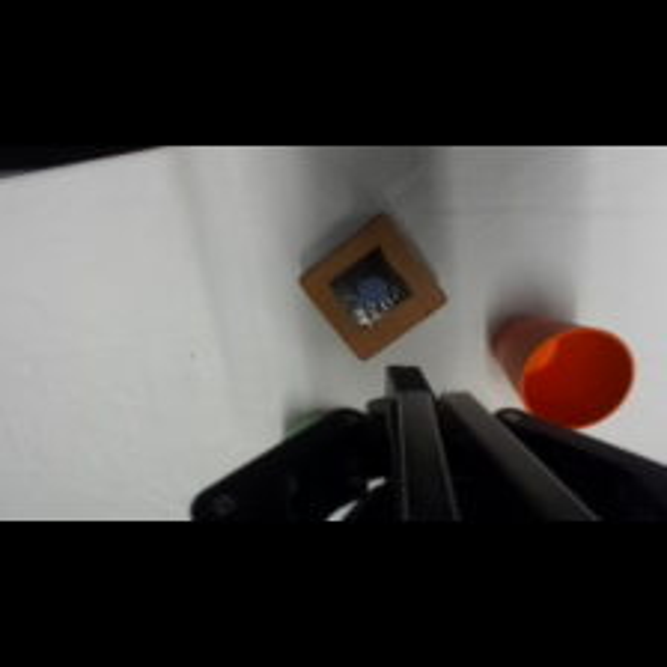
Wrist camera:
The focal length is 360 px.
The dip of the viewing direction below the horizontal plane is 74 deg.
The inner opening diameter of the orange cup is 3.0 inches.
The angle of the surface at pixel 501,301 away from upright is 90 deg.
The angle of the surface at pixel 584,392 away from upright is 8 deg.
